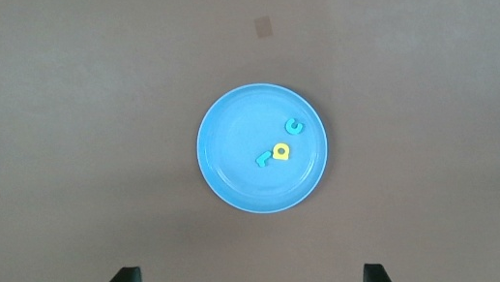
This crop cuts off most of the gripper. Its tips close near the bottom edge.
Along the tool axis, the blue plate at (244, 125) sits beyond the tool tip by 42.2 cm.
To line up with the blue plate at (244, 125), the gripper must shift left.
